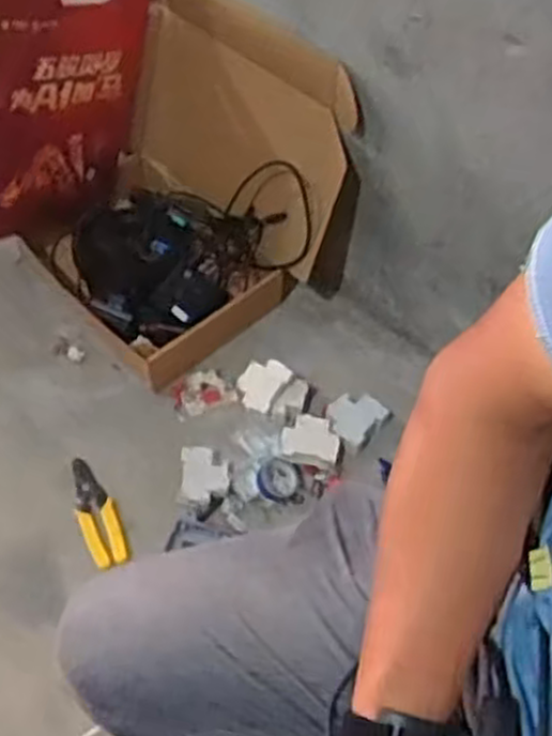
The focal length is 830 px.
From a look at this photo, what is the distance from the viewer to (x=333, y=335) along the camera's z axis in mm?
1271

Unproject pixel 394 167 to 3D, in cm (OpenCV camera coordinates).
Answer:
(14.8, -25.3, 105.2)

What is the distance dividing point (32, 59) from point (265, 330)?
1.683 ft

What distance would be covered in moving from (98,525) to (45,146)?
0.578m

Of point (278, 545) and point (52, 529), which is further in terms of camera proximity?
point (52, 529)

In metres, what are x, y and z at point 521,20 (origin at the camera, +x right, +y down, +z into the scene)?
(0.233, -0.332, 0.801)

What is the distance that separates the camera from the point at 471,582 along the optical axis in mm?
437

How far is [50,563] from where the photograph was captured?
3.500 feet

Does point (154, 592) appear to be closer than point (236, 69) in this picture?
Yes

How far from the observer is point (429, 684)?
442 millimetres

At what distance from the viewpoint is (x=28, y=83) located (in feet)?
3.780

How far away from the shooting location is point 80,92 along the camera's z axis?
4.030ft

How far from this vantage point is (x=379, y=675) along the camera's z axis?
0.440m

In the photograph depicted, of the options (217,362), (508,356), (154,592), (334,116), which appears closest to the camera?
(508,356)

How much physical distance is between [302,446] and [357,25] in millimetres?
543

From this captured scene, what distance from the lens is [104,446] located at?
1171mm

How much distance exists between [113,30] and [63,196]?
0.891ft

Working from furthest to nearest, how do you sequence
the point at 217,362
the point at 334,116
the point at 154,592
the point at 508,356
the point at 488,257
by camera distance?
the point at 217,362 → the point at 334,116 → the point at 488,257 → the point at 154,592 → the point at 508,356

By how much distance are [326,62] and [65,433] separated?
24.56 inches

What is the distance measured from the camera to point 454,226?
3.566ft

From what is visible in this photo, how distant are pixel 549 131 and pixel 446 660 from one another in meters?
0.620

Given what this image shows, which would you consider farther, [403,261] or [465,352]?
[403,261]

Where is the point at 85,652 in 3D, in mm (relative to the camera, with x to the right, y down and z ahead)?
(-142, 210, 618)
